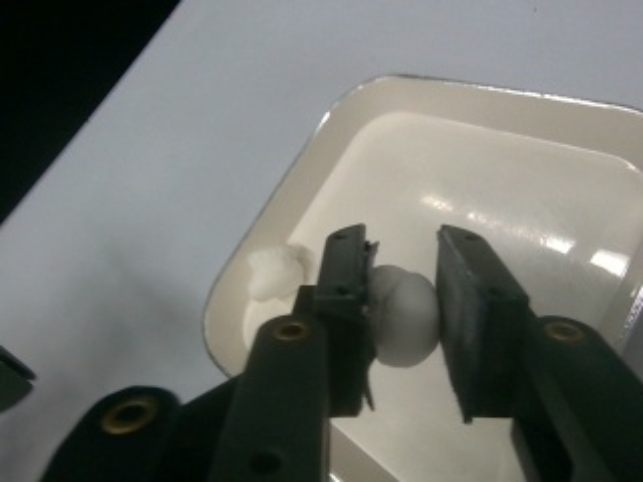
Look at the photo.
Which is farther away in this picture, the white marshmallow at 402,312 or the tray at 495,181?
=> The tray.
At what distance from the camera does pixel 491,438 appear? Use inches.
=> About 5.2 inches.
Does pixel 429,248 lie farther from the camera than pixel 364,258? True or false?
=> True.
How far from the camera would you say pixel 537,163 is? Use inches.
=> About 6.3 inches.
